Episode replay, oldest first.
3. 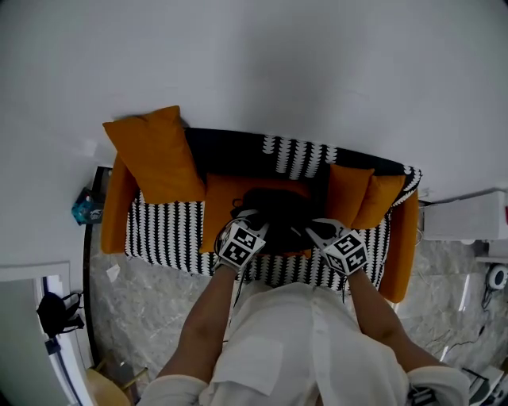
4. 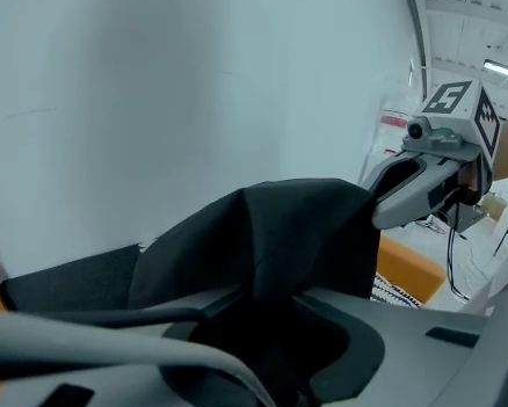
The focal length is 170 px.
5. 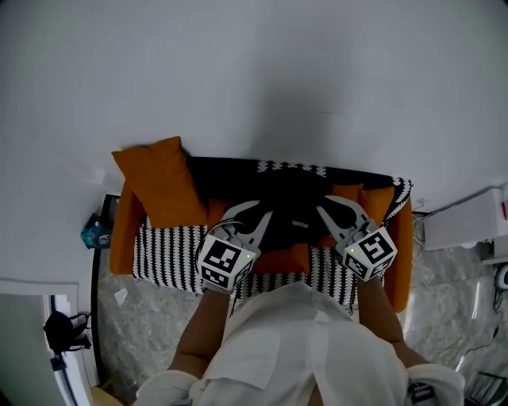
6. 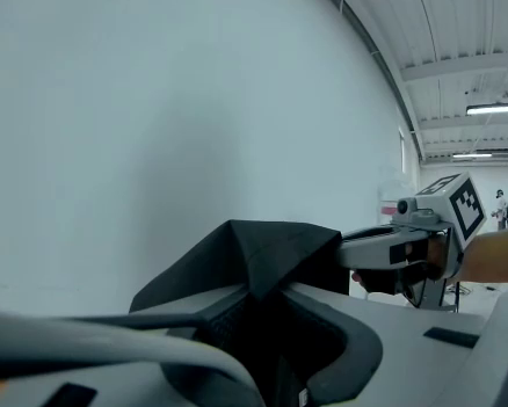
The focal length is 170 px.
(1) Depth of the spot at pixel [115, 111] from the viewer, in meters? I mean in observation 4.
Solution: Approximately 0.237 m
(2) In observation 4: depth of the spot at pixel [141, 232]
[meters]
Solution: Approximately 0.361 m
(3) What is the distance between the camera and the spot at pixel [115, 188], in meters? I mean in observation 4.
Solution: Approximately 0.291 m
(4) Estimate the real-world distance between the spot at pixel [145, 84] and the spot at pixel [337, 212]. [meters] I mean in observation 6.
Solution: Approximately 0.806 m
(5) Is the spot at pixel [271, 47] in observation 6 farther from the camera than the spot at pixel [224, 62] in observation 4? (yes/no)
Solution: Yes
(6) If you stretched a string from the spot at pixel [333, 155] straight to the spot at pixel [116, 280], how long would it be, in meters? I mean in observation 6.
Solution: Approximately 0.841 m
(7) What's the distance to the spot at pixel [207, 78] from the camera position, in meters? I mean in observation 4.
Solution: Approximately 0.311 m
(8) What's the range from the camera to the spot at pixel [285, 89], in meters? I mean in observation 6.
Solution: Approximately 0.532 m
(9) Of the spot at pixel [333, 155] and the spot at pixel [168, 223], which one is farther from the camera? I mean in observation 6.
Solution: The spot at pixel [333, 155]
